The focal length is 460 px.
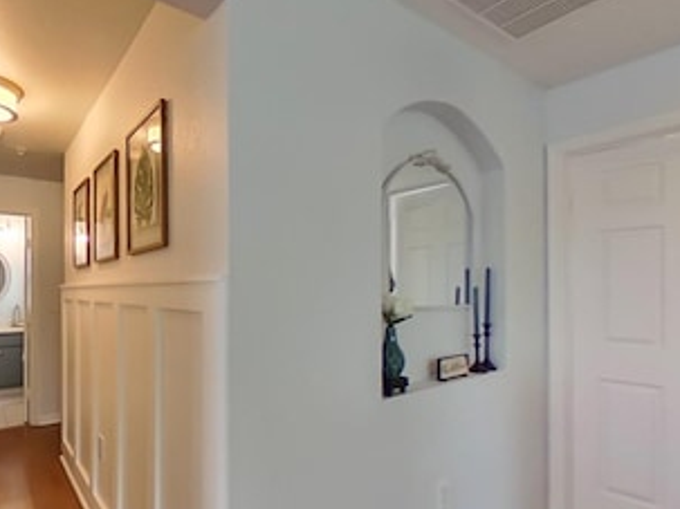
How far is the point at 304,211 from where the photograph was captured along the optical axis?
1.45 meters

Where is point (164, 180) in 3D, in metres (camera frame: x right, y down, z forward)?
(-0.66, -0.27, 1.60)

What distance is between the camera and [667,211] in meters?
2.59

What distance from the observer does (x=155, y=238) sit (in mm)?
1657

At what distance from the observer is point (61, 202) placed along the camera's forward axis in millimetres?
4295

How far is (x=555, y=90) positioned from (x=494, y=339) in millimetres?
1409

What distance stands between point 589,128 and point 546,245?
62 cm

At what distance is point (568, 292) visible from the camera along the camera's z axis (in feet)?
9.07

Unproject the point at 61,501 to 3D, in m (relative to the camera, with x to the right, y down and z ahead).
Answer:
(-1.80, 1.58, 2.53)

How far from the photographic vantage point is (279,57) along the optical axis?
142 cm

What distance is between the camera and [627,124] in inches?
102

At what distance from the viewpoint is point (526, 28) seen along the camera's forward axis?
2180mm

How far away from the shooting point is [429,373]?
2175mm

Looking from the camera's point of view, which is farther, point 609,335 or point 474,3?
point 609,335

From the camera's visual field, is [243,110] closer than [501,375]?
Yes

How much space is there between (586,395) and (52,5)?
10.4ft

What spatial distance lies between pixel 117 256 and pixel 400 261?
135 cm

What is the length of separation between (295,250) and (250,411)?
501 millimetres

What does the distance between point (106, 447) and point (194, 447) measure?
115 cm

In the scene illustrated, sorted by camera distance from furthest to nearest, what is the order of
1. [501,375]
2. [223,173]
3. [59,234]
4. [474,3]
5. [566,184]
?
[59,234] → [566,184] → [501,375] → [474,3] → [223,173]

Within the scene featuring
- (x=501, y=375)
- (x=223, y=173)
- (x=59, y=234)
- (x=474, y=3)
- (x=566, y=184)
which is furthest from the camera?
(x=59, y=234)

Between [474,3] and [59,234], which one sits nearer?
[474,3]

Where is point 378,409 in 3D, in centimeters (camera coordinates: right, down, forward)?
(11, 57, 167)
